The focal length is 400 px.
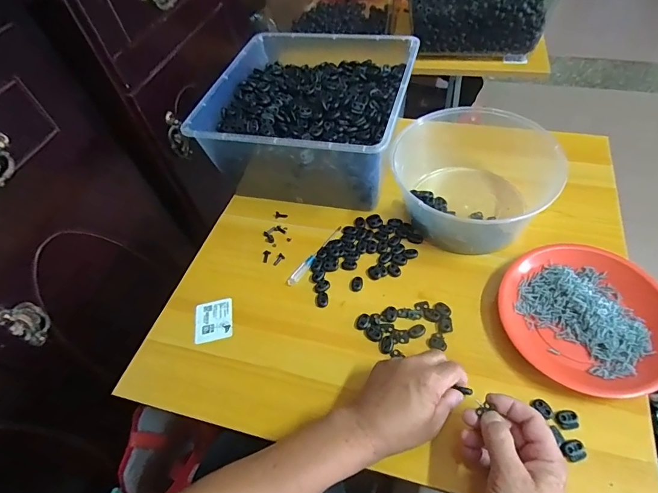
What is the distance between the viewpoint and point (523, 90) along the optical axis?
65.19 inches

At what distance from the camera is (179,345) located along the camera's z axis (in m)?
0.53

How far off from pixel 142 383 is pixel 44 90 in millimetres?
388

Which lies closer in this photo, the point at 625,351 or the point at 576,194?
the point at 625,351

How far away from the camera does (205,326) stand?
0.54 m

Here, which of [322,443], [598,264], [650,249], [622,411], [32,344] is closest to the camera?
[322,443]

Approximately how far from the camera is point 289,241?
616mm

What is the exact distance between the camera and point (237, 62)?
2.340 ft

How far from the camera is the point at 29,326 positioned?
1.819ft

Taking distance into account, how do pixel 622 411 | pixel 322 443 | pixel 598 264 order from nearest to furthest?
pixel 322 443 → pixel 622 411 → pixel 598 264

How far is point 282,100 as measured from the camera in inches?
26.60

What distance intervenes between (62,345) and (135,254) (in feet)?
0.52

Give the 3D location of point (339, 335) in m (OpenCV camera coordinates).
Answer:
(0.015, 0.113, 0.507)

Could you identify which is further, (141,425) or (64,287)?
(141,425)

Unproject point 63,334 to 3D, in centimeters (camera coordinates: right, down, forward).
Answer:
(-37.6, 12.6, 59.8)

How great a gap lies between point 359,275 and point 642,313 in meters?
0.35

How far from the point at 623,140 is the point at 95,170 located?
6.384 ft

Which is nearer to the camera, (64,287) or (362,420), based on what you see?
(362,420)

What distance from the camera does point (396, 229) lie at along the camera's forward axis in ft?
1.96

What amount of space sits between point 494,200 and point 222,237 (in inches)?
16.75

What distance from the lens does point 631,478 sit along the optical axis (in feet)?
1.24

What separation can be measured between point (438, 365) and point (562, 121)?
173.2 cm

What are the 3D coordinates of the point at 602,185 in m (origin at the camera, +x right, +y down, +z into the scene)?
(0.416, -0.093, 0.581)
